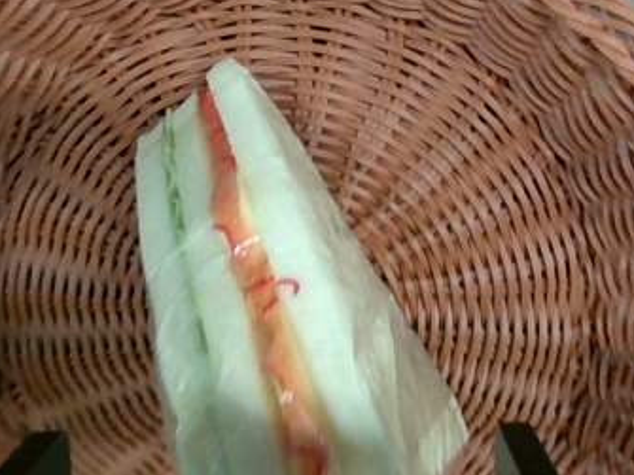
Going straight from the spot at pixel column 428, row 275 to the sandwich at column 279, row 360 covers 10.0 cm.
The depth at the spot at pixel column 583, row 282 is 26.0 cm.
Of the basket at column 542, row 175 and the spot at pixel column 318, row 212, nearest the camera position is the spot at pixel column 318, row 212.
The z-distance from the camera to the sandwich at column 279, row 360 is 17.2 cm.
The z-distance from the camera to the spot at pixel column 89, row 383 is 28.1 cm.
Comparing the spot at pixel column 428, row 275 and the spot at pixel column 188, row 335, the smaller distance from the camera belongs to the spot at pixel column 188, row 335.
The spot at pixel column 188, row 335 and the basket at column 542, row 175 sit about 13.3 cm from each other.
In this image, the depth of the spot at pixel column 70, row 89 is roughly 25.8 cm.
